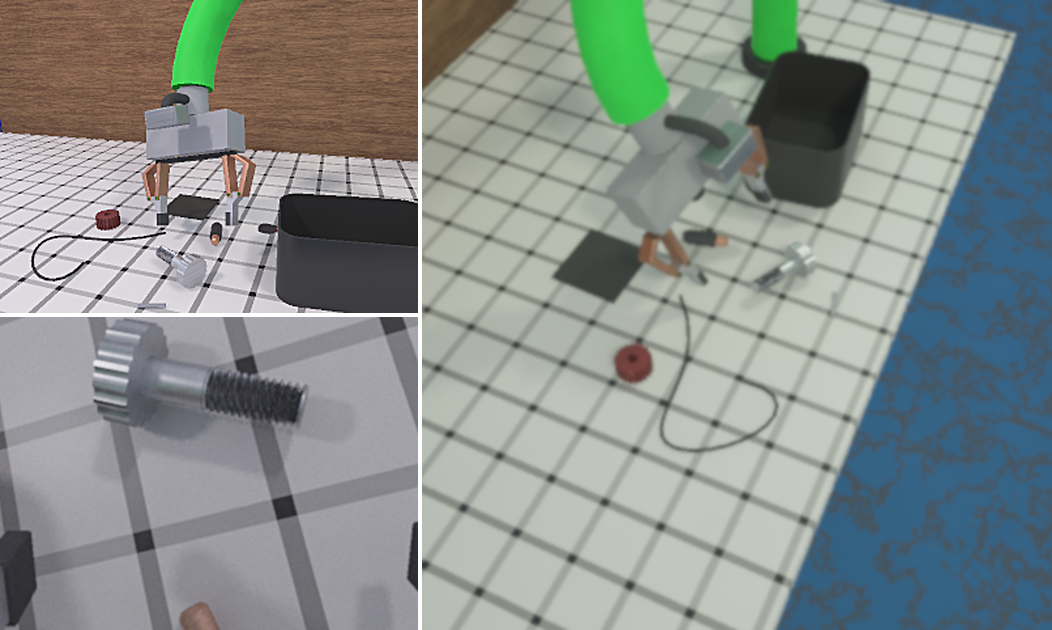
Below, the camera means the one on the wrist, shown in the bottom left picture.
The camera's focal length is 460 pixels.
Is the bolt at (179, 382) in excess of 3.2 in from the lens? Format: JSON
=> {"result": true}
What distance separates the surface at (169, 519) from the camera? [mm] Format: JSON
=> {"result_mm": 180}
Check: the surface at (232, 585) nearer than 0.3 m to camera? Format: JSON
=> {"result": true}
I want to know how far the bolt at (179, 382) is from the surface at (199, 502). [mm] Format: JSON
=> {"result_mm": 49}
